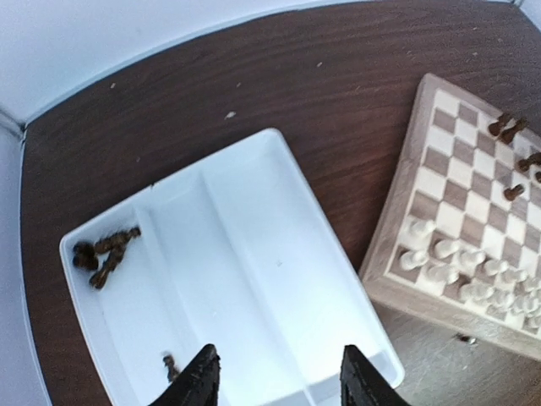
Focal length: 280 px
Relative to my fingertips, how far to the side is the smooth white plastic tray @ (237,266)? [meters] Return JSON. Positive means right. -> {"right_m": -0.042}
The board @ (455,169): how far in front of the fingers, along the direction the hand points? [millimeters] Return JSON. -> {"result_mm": 201}
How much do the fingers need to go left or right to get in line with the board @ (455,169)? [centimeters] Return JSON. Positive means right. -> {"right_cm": 18.9}
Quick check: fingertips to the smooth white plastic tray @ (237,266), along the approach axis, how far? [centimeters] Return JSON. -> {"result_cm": 16.6}
